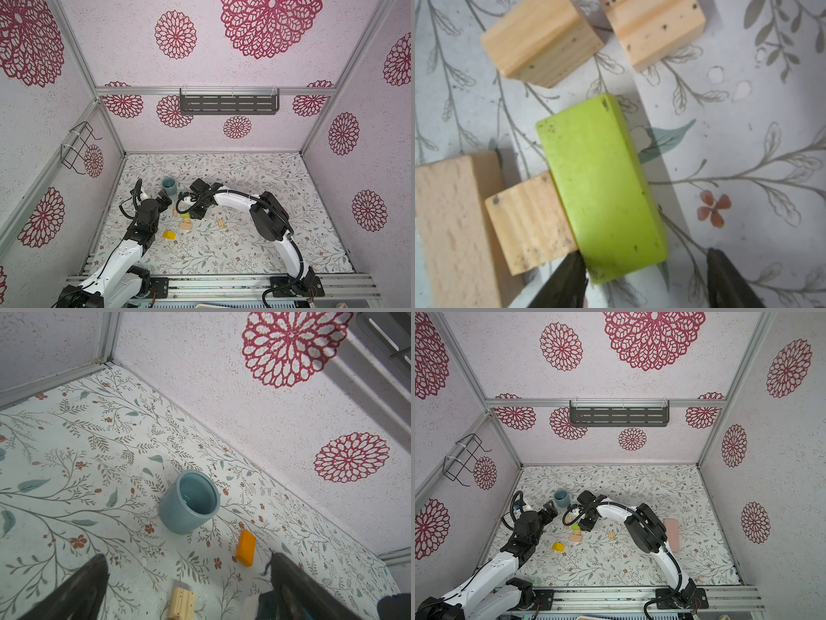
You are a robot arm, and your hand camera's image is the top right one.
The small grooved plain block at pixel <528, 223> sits 1.8in from the gripper's fingertips.
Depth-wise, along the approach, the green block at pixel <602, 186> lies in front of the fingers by 0.3in.
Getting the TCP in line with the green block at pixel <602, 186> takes 0.6in left and 1.2in up.
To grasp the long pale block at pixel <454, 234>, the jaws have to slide left.
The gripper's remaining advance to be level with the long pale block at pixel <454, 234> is 0.2in.
